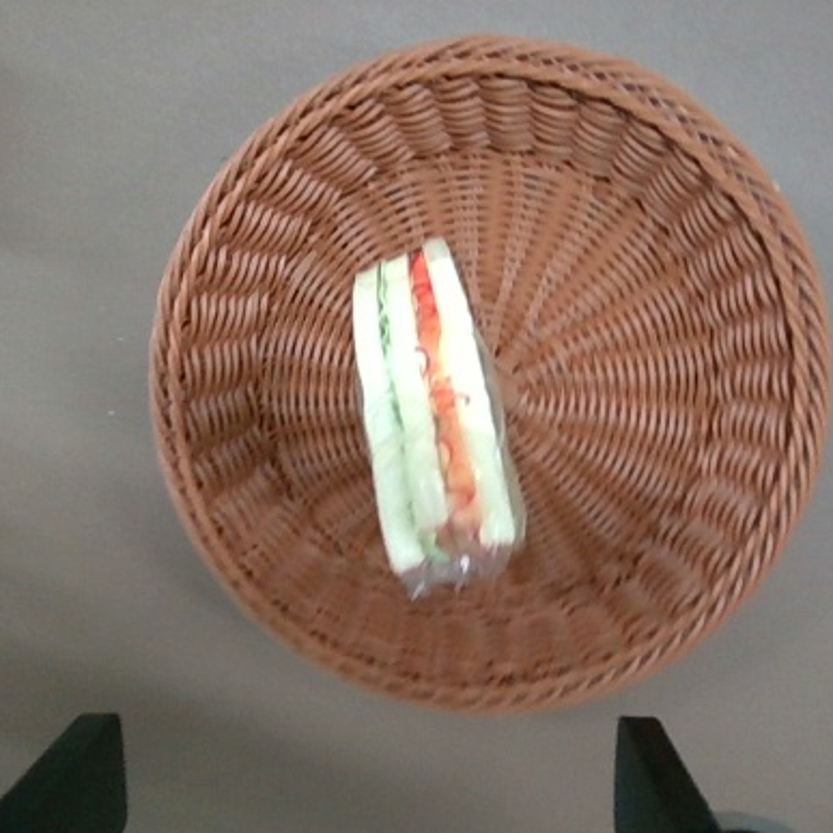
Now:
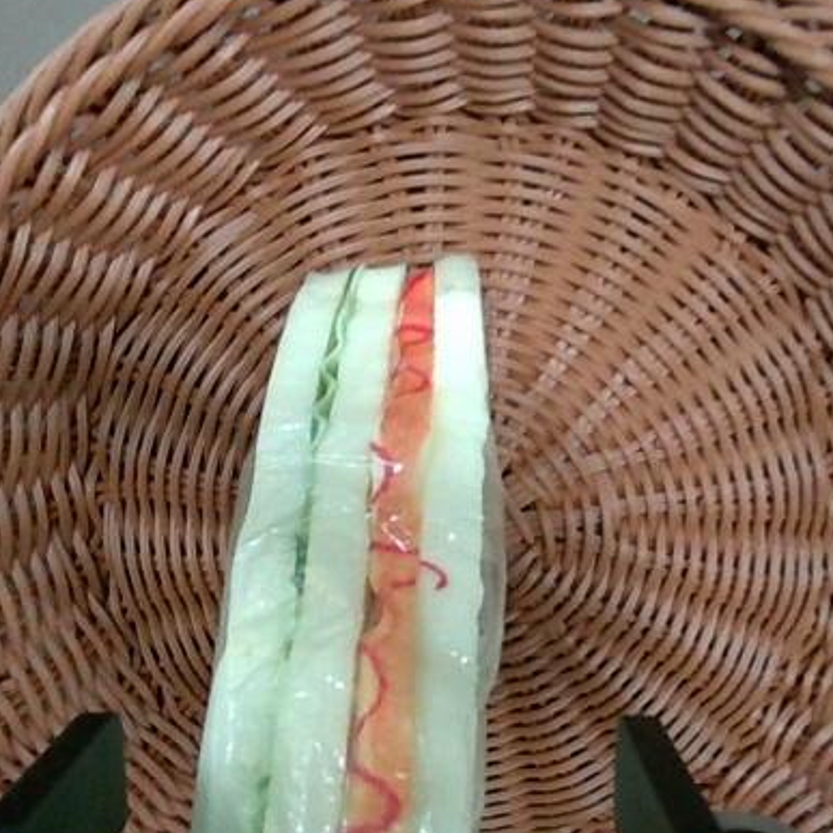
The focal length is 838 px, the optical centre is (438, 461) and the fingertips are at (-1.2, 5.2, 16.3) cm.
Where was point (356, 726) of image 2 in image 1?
[444, 472]
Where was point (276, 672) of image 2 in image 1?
[400, 459]
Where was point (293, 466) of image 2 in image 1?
[379, 369]
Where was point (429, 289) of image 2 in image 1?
[423, 262]
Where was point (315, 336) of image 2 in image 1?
[370, 305]
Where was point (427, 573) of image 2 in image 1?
[459, 398]
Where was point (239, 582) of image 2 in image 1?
[370, 429]
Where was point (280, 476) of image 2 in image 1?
[374, 376]
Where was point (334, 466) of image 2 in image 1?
[399, 363]
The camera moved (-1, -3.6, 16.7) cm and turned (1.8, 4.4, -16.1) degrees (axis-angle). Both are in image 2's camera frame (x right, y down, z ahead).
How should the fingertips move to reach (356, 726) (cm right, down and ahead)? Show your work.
In image 1: (444, 472)
Lens distortion: small
With the camera's turn undone = (444, 472) rotated by (-1.8, -4.4, 16.1) degrees = (373, 490)
Parallax in y = 490 - 726 = -236 px
Pixels from centre = 490 - 461 = 29 px
Depth = (focal length · move down - pixels from centre · move ahead) / parallax = (838 · (-3.6) - 29 · 16.7) / (-236) = (-3016.8 - 484.3) / (-236) = -3501.1 / (-236) = 14.8 cm
Right of the camera = (x - centre x) · depth / focal length = (356 - 438) · 14.8 / 838 = -1.4 cm
Down from the camera = (y - centre y) · depth / focal length = (726 - 461) · 14.8 / 838 = 4.7 cm
Offset = (right, down, depth) - fingertips = (-1.4, 4.7, 14.8) - (-1.2, 5.2, 16.3) = (-0.2, -0.5, -1.5) cm
Between the fingers? yes
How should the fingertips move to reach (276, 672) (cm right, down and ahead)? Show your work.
In image 1: (400, 459)
Lens distortion: small
With the camera's turn undone = (400, 459) rotated by (-1.8, -4.4, 16.1) degrees = (334, 466)
Parallax in y = 466 - 672 = -206 px
Pixels from centre = 466 - 461 = 5 px
Depth = (focal length · move down - pixels from centre · move ahead) / parallax = (838 · (-3.6) - 5 · 16.7) / (-206) = (-3016.8 - 83.5) / (-206) = -3100.3 / (-206) = 15.1 cm
Right of the camera = (x - centre x) · depth / focal length = (276 - 438) · 15.1 / 838 = -2.9 cm
Down from the camera = (y - centre y) · depth / focal length = (672 - 461) · 15.1 / 838 = 3.8 cm
Offset = (right, down, depth) - fingertips = (-2.9, 3.8, 15.1) - (-1.2, 5.2, 16.3) = (-1.7, -1.4, -1.2) cm
Between the fingers? maybe
